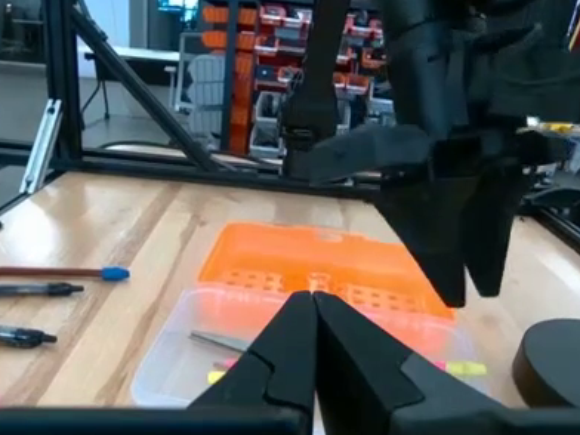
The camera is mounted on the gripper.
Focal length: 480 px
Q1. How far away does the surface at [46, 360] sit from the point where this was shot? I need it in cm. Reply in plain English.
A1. The surface at [46, 360] sits 32.4 centimeters from the camera.

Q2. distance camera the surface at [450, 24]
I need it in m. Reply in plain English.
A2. In this image, the depth of the surface at [450, 24] is roughly 0.260 meters.

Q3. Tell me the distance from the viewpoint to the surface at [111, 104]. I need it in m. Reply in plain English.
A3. The depth of the surface at [111, 104] is 3.514 meters.

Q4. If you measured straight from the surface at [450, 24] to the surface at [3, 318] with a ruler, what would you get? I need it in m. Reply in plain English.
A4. Measured point to point, the surface at [450, 24] and the surface at [3, 318] are 0.375 meters apart.

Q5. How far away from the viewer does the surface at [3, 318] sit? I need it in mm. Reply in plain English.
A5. In this image, the depth of the surface at [3, 318] is roughly 361 millimeters.

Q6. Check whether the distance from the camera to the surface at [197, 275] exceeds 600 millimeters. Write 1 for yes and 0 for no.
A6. 0

